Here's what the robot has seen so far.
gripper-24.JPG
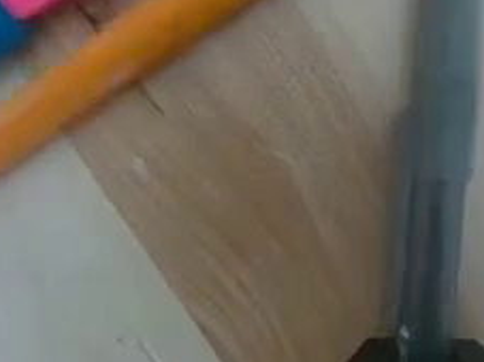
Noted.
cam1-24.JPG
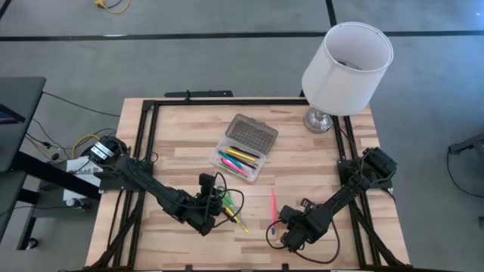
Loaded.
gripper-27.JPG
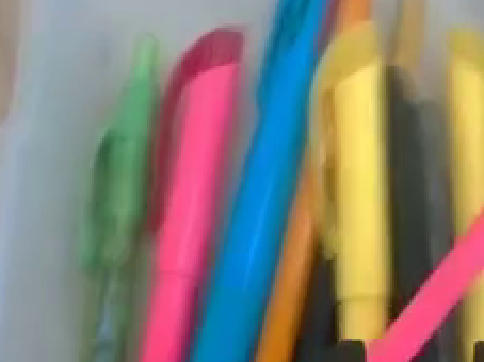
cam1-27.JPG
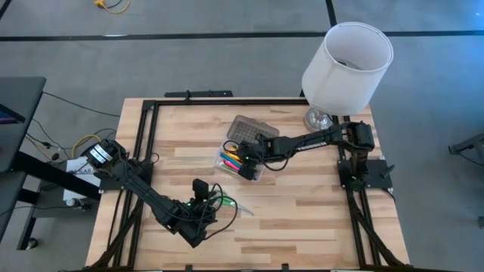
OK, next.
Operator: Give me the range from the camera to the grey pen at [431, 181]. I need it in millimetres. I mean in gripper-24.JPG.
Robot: 93mm
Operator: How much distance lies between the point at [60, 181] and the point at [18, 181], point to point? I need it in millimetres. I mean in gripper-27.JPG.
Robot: 10mm
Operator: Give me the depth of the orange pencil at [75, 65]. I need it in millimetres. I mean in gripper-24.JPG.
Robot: 97mm
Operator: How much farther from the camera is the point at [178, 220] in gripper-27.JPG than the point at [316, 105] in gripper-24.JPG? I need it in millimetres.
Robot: 65mm
